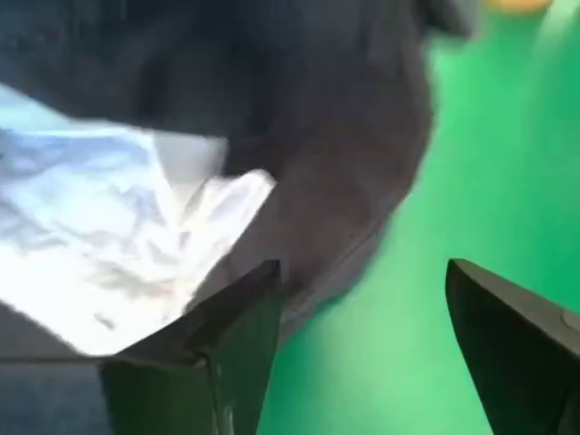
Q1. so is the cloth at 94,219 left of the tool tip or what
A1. yes

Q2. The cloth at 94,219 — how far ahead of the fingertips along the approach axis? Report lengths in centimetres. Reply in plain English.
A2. Roughly 12.0 cm ahead of the tips.

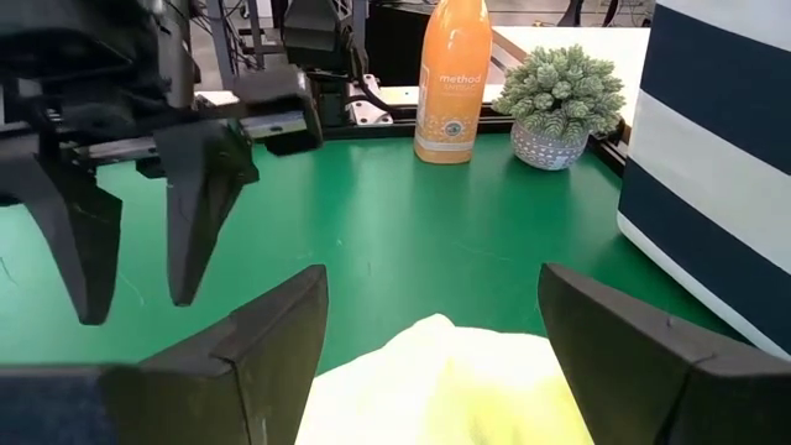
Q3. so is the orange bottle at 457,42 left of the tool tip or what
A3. no

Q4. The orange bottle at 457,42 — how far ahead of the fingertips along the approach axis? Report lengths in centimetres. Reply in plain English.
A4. Roughly 37.4 cm ahead of the tips.

